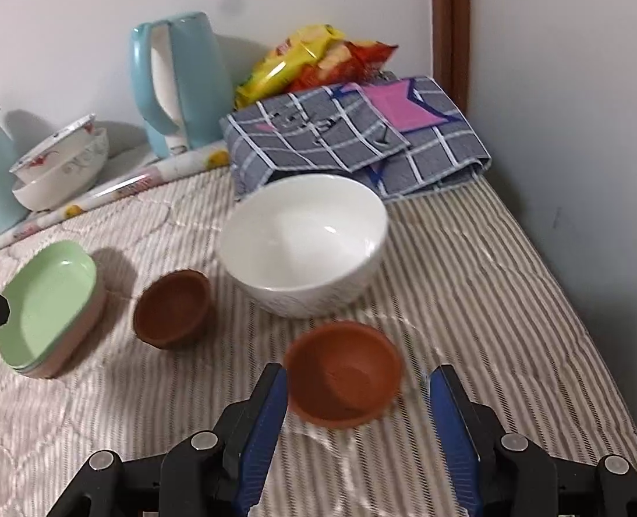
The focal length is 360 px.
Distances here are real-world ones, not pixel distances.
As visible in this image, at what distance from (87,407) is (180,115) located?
0.363 metres

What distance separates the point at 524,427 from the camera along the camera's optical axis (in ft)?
0.593

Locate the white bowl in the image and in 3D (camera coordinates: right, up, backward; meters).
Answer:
[303,243], at (-0.012, 0.012, -0.293)

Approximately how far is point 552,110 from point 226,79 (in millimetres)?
440

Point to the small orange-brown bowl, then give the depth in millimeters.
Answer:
(344, 374), 217 millimeters

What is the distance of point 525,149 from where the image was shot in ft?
1.432

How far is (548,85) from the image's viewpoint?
1.113 ft

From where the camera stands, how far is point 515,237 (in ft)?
0.960

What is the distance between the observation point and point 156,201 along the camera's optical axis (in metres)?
0.428

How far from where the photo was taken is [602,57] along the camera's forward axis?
9.13 inches

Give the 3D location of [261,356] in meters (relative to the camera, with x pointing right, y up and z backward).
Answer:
(-0.042, -0.070, -0.250)

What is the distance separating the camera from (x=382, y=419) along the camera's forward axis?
0.205 meters

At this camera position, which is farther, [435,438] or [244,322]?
[244,322]

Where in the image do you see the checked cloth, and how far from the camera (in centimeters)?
(353, 135), 37.7 centimeters

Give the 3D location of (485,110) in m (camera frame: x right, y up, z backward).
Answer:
(0.271, 0.252, -0.516)

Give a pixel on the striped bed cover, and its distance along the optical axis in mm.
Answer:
[469, 293], 260 mm

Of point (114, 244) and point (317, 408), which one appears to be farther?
point (114, 244)

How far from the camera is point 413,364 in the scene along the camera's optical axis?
22.8 centimetres

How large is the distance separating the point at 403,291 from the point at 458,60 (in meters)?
0.487

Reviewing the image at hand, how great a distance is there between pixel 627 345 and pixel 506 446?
37.1cm

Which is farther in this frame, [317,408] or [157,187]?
[157,187]
